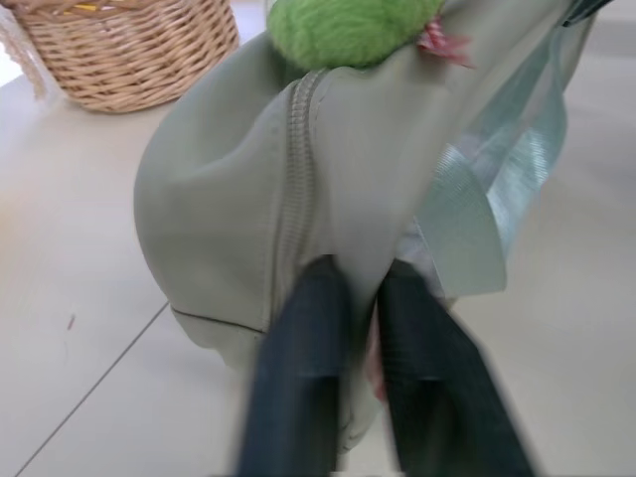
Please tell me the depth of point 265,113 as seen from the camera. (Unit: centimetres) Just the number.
10.0
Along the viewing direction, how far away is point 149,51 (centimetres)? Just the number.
33.4
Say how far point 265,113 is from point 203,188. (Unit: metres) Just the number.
0.026
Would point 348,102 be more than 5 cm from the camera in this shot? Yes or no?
yes
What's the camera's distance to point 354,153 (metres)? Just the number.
0.088
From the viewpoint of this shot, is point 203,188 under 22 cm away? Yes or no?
yes
